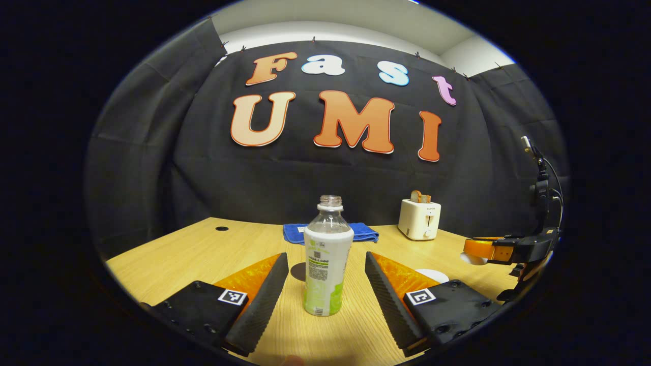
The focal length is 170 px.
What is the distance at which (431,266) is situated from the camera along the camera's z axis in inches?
11.88

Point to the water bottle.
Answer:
[328, 256]

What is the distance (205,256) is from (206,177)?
499mm

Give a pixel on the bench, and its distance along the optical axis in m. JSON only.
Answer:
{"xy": [204, 254], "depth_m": 0.314}

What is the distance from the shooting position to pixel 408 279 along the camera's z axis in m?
0.087

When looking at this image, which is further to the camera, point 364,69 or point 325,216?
point 364,69

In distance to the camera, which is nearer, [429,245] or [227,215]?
[429,245]

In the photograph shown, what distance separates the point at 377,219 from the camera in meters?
0.733

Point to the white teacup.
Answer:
(432, 275)

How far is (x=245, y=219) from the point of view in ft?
2.236

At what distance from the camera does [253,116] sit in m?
0.652

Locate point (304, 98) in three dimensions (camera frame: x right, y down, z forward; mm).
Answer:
(-98, -471, 670)

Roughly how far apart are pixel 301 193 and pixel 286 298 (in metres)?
0.513

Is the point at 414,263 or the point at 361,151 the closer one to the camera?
the point at 414,263

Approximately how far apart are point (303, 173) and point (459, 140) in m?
0.872

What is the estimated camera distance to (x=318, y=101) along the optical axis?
0.678 m

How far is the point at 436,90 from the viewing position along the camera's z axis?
66.1 centimetres

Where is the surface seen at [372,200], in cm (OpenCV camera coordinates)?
(21.9, 7.7, 73.1)

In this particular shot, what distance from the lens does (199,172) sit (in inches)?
24.98

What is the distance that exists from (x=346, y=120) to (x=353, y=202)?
0.428 m
